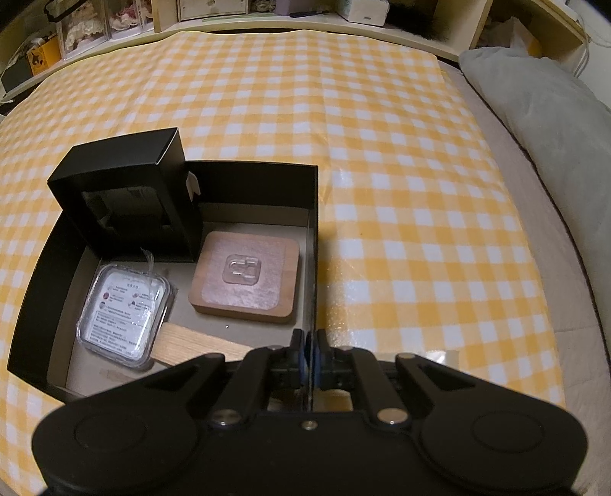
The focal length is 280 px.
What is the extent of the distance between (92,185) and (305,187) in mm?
150

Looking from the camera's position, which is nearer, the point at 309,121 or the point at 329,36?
the point at 309,121

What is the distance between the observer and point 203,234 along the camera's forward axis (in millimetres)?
223

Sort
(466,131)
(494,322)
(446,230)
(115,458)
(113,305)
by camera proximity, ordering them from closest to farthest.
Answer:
(115,458) → (113,305) → (494,322) → (446,230) → (466,131)

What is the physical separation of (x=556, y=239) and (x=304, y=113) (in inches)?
14.74

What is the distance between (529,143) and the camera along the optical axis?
0.324 meters

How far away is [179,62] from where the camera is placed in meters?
0.347

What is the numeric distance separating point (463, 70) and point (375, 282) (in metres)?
0.554

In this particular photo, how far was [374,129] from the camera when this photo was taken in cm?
30.9

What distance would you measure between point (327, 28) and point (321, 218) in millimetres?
486

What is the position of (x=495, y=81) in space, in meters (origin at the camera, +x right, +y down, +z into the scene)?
(0.332, -0.335, 0.355)

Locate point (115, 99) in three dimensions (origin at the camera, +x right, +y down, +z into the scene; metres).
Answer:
(-0.309, -0.260, 0.305)

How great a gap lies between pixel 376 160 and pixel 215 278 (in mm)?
205

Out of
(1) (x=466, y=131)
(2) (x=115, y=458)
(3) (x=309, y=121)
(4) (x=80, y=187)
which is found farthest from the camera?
(1) (x=466, y=131)

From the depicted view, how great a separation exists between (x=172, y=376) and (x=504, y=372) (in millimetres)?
245

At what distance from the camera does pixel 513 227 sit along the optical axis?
0.872ft

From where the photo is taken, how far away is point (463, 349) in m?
0.198

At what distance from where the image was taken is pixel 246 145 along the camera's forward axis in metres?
0.278

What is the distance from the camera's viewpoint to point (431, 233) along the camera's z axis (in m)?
0.248

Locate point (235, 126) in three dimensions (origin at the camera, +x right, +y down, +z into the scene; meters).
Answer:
(-0.090, -0.161, 0.291)

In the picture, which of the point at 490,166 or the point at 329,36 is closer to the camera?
the point at 490,166

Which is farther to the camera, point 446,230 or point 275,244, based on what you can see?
point 446,230

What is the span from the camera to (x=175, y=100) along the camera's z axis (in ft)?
1.017
